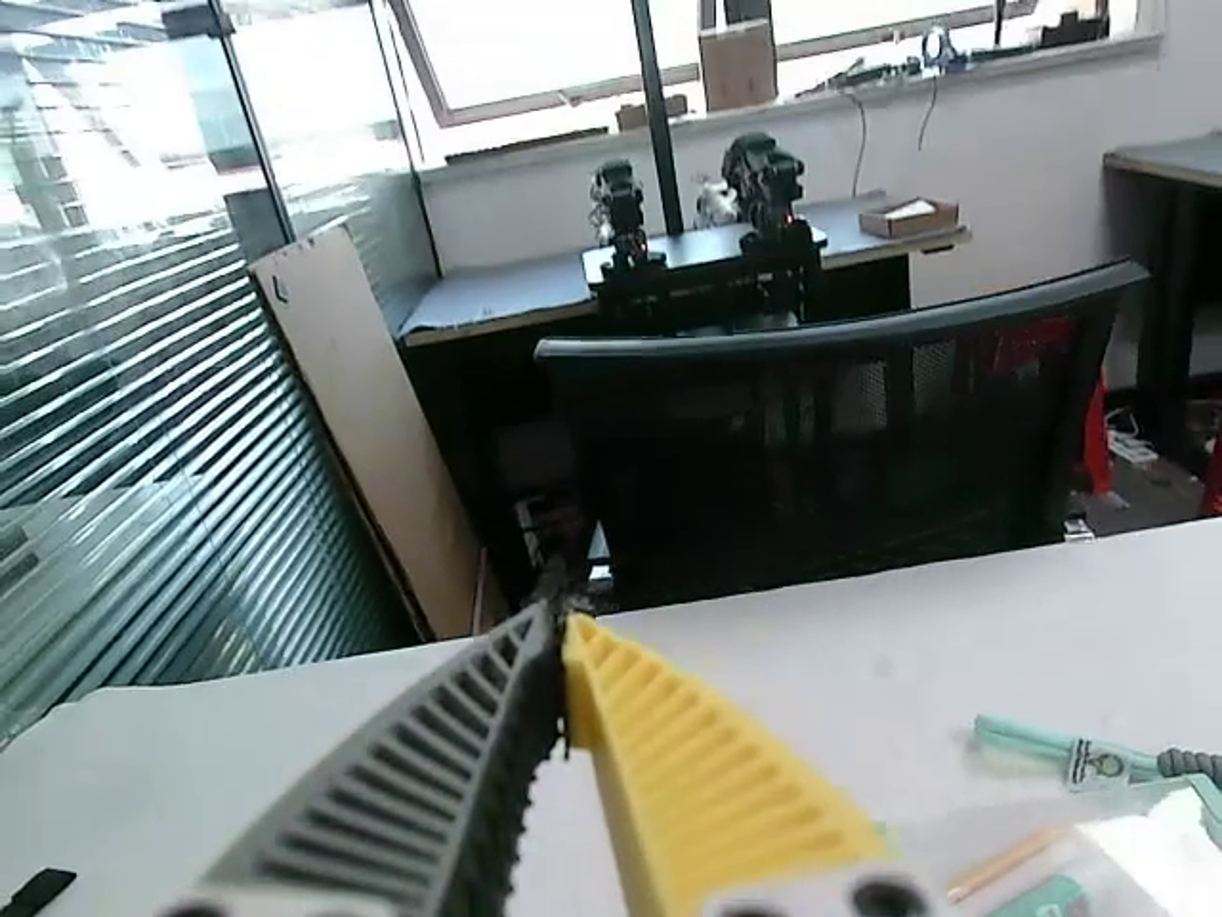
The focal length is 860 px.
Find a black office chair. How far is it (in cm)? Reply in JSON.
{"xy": [841, 449], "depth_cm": 75.2}
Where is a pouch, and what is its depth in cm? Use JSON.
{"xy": [1098, 841], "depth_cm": 42.3}
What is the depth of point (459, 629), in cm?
141.0
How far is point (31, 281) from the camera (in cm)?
78.9
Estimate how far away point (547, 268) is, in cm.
202.8
